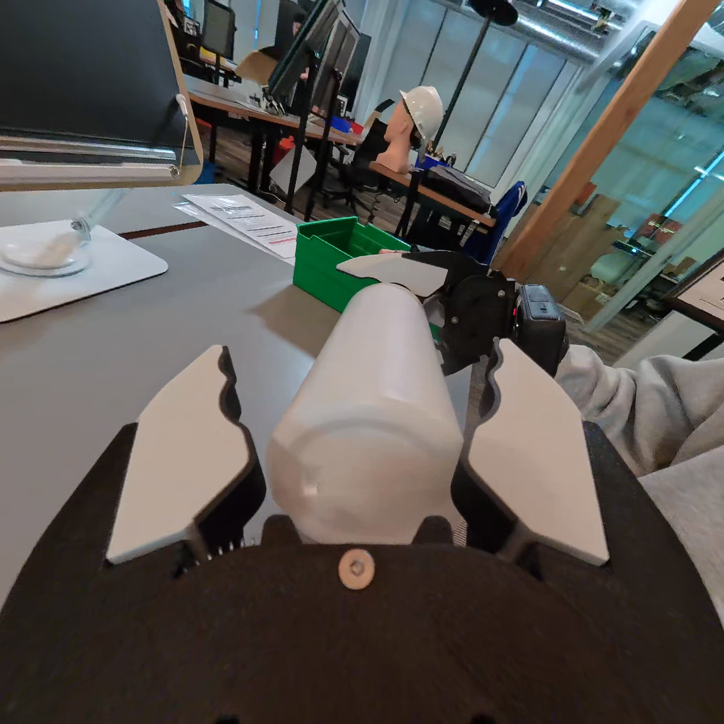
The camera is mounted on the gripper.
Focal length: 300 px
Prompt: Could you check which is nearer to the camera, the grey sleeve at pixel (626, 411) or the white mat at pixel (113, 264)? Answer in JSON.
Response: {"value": "grey sleeve"}

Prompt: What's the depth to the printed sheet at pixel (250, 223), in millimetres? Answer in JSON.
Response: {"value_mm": 682}

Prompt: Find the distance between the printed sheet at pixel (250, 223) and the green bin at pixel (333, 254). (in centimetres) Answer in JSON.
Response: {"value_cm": 32.6}

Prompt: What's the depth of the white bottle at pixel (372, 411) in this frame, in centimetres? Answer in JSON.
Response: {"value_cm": 9.2}

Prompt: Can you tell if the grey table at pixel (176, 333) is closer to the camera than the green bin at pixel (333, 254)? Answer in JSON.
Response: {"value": true}

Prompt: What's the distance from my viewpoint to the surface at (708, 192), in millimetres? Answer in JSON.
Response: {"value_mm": 3870}

